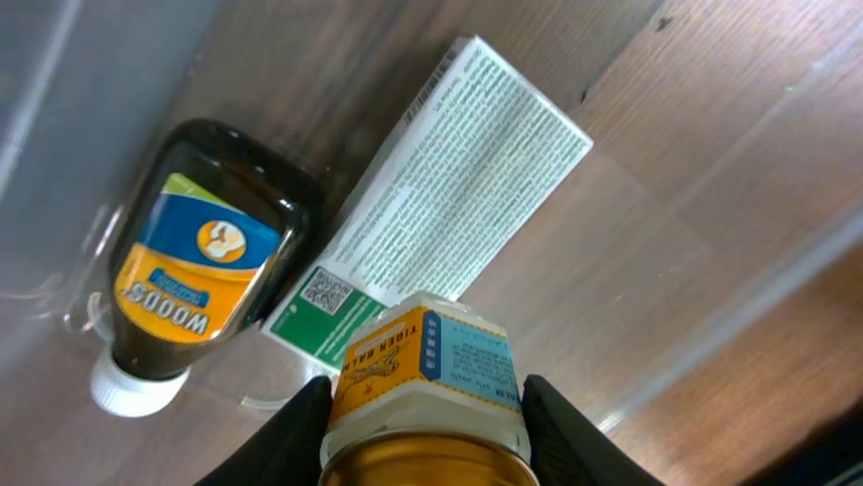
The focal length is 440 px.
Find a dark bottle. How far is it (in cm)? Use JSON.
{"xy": [223, 223], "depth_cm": 13.0}
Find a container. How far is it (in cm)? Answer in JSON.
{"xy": [426, 380], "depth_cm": 7.7}
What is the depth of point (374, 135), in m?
0.161
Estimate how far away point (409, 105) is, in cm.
14.4
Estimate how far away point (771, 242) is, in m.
0.196
